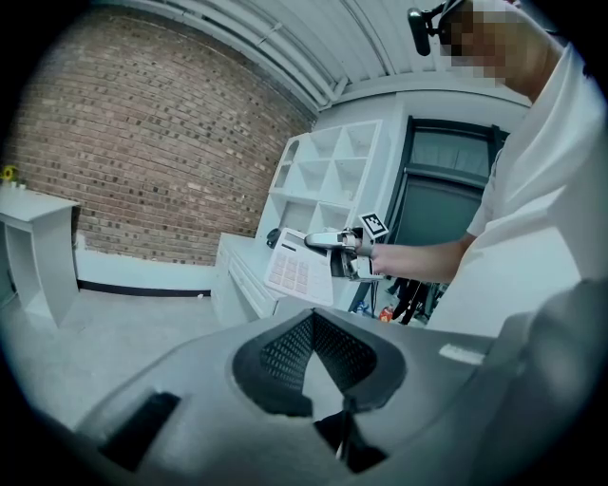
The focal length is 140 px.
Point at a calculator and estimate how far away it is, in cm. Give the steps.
Pixel: (296, 270)
Edges: (271, 256), (332, 275)
Apparent size = sqrt((332 - 271)^2 + (275 - 256)^2) = 64 px
Physical size ≈ 12.2 cm
Depth = focal length * physical size / apparent size = 140 * 12.2 / 64 = 26.7 cm
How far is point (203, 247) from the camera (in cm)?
125.0
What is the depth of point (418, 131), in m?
1.180
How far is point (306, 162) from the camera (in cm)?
116.8
